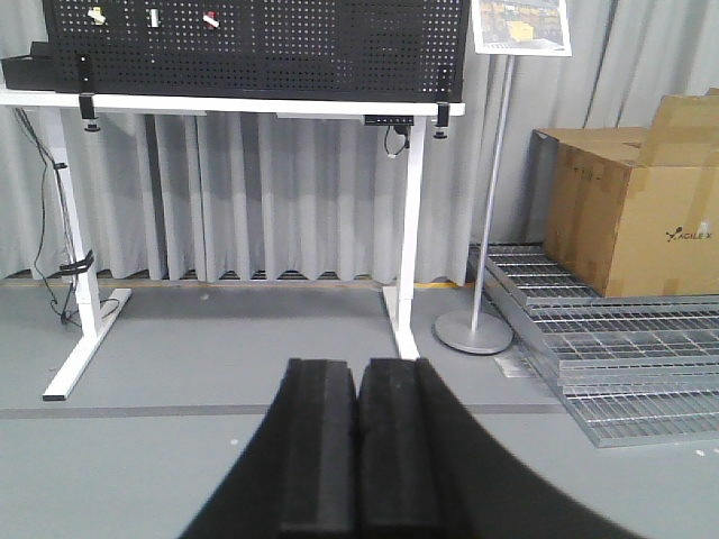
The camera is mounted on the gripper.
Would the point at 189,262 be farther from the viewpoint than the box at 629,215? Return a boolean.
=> true
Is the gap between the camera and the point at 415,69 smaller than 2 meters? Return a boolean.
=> true
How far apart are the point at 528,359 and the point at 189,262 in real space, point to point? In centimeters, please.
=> roughly 137.6 centimeters
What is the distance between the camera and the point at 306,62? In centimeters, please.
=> Around 137.1 centimeters.
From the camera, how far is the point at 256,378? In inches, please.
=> Its depth is about 67.9 inches.
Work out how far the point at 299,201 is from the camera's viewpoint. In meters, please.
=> Depth: 2.224 meters.
